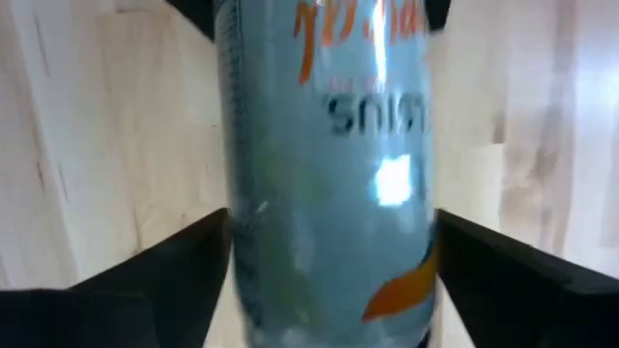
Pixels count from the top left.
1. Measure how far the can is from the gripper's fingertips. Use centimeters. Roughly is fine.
6
